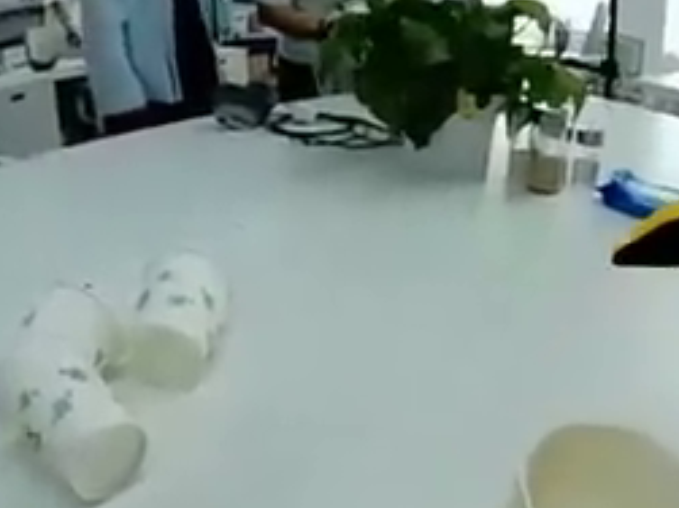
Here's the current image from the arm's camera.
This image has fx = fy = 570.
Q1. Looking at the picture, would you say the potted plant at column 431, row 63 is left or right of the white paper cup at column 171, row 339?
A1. right

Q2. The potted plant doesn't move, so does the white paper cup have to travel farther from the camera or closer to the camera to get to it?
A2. farther

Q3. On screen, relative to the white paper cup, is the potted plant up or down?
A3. up

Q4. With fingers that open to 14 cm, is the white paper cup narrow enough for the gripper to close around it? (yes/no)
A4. yes

